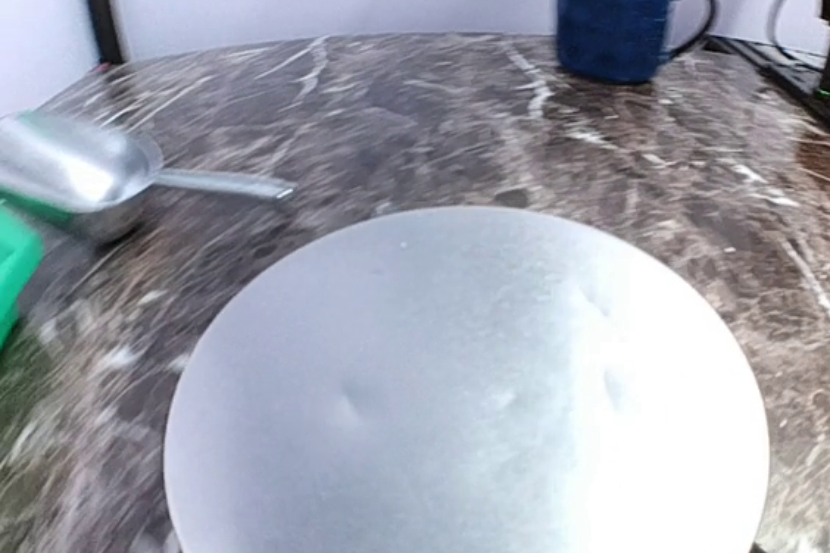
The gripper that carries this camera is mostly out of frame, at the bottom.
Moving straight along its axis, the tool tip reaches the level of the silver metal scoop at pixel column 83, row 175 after 0.117m.
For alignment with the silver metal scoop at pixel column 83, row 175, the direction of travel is left.
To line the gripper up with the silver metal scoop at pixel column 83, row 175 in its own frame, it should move 0.172m left and 0.049m up.
